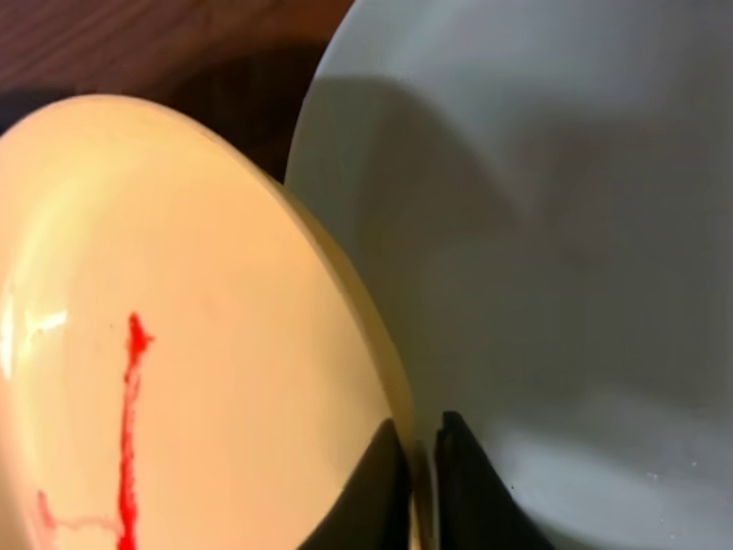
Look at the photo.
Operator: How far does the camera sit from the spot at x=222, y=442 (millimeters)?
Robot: 122 mm.
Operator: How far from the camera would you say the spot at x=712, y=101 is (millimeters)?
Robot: 107 mm.
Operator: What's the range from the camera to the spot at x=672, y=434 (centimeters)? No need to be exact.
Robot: 11 cm.
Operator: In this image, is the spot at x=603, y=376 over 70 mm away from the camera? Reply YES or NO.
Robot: YES.
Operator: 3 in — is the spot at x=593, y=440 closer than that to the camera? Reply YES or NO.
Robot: NO.
